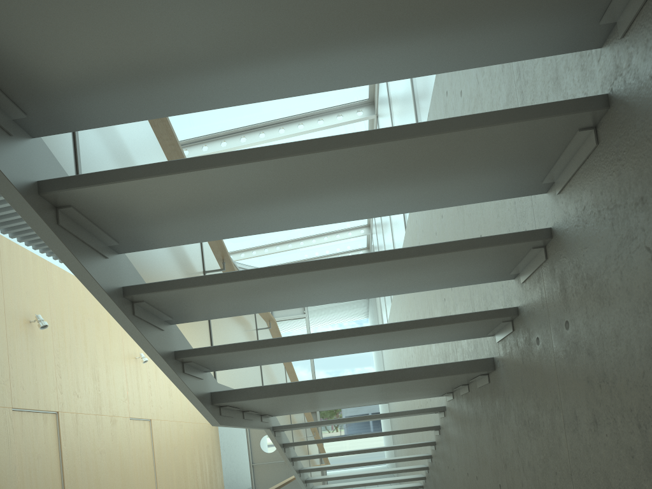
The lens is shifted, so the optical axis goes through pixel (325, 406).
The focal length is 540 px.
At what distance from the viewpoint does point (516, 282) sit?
2298 mm

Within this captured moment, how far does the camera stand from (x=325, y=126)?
8103mm

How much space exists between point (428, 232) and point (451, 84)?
1486 millimetres

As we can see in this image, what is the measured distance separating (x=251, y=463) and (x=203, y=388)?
39.9 ft

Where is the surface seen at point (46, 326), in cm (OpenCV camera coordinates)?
(-352, -100, 681)

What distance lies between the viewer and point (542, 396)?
213 centimetres

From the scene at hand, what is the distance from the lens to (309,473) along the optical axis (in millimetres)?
7385

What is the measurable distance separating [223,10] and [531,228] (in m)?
1.35

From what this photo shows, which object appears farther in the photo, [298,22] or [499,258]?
[499,258]

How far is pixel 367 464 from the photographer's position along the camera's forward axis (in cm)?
611

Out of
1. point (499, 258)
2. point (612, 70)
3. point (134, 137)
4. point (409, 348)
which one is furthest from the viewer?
point (409, 348)

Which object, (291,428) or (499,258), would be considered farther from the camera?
(291,428)

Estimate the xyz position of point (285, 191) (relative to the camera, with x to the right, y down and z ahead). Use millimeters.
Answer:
(-121, -641, 1613)

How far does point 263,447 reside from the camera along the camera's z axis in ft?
48.8

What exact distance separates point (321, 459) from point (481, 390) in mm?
11648

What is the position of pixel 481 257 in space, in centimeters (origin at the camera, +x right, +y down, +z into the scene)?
(56, -54, 196)

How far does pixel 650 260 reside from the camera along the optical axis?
127 centimetres

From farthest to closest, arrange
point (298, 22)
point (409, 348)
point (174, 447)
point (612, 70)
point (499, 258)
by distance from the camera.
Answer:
point (174, 447)
point (409, 348)
point (499, 258)
point (612, 70)
point (298, 22)

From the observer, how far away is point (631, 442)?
1466mm

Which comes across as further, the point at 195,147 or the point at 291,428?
the point at 195,147

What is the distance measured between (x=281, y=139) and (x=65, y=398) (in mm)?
4953

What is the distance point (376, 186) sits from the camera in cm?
165

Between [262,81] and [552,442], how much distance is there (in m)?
1.58
